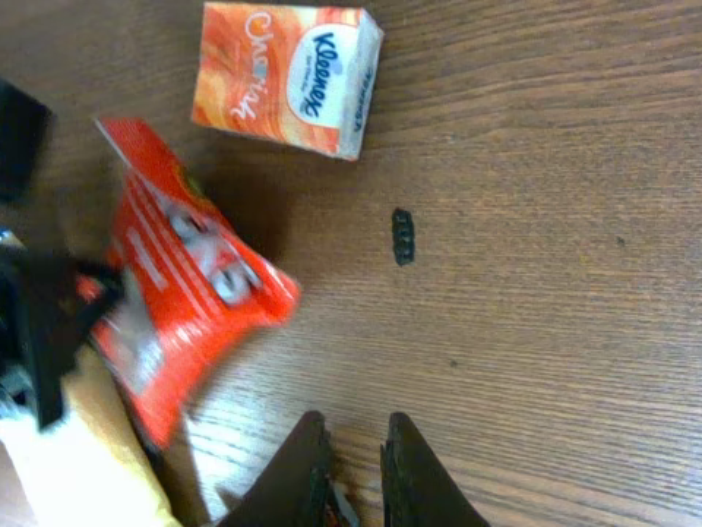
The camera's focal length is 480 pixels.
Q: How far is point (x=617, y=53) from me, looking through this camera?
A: 15.8 cm from the camera.
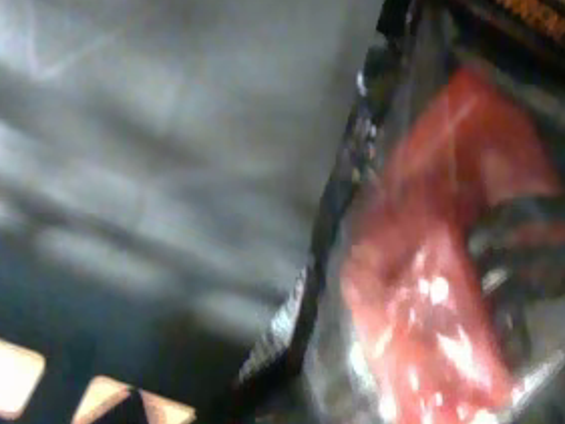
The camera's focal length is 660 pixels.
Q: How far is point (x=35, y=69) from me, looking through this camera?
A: 12.2 cm from the camera.
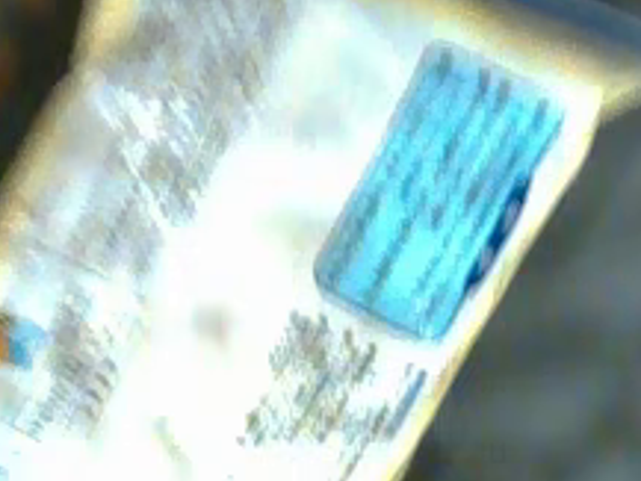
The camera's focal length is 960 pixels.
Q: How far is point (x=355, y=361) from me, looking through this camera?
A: 23.1 cm from the camera.
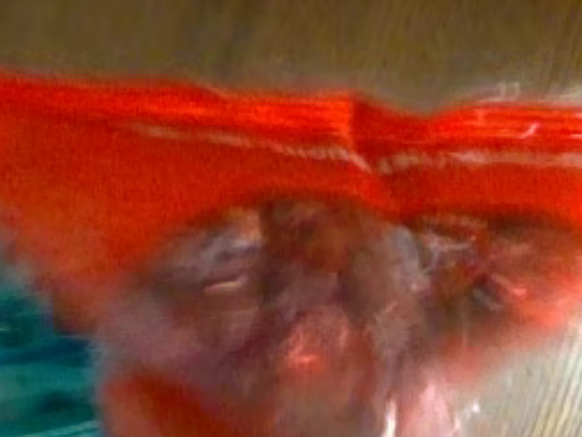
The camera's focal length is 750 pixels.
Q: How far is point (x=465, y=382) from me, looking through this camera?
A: 21.9 cm from the camera.
